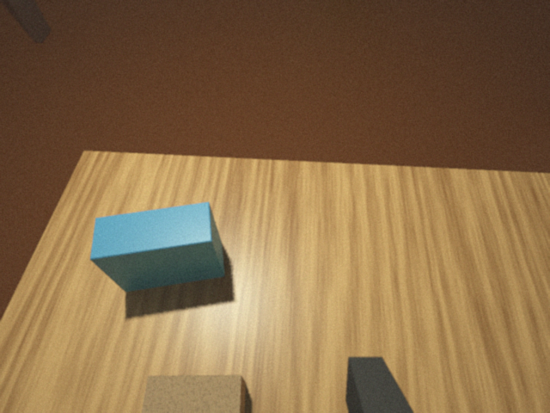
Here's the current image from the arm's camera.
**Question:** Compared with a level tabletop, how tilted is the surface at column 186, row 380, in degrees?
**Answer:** Approx. 1 deg.

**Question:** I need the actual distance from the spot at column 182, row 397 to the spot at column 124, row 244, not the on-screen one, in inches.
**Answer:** Approx. 5.3 inches.

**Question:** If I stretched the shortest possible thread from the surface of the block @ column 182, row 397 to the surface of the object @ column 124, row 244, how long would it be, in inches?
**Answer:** Approx. 3.6 inches.

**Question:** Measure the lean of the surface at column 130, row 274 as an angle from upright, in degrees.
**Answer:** Approx. 0 deg.

